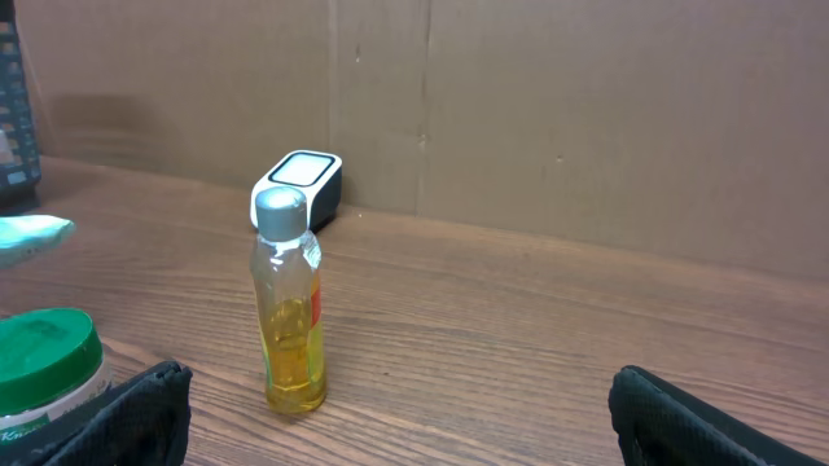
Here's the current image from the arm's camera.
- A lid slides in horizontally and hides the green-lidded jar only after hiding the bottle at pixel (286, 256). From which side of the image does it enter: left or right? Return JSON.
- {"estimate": "right"}
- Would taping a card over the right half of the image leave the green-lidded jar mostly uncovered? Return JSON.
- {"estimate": "yes"}
